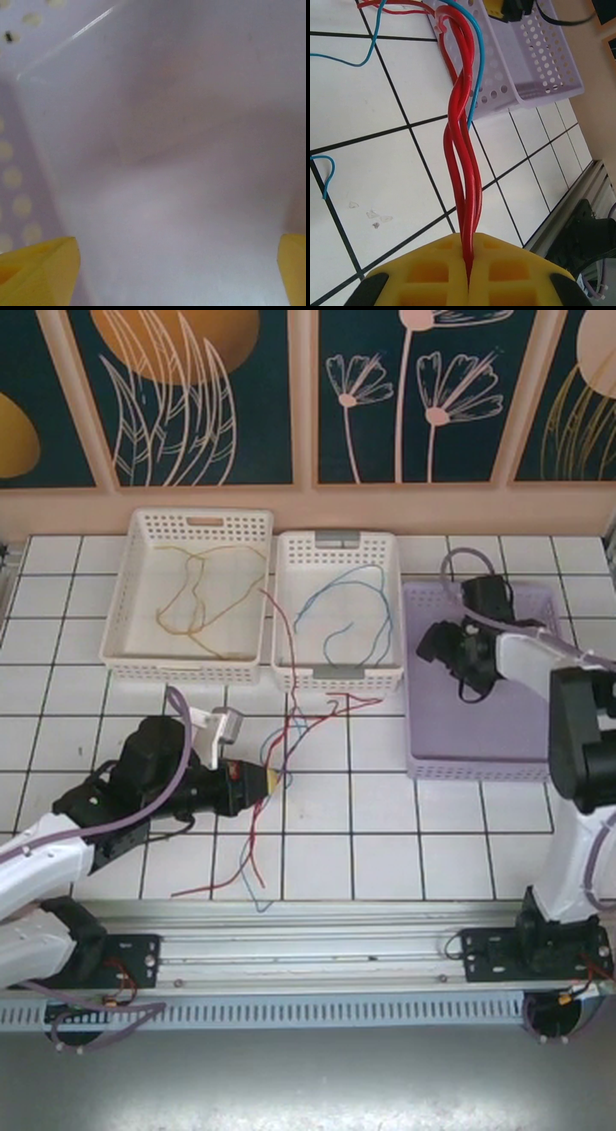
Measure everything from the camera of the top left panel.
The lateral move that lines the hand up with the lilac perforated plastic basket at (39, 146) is 8 cm left.
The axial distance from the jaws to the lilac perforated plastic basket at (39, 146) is 6 cm.
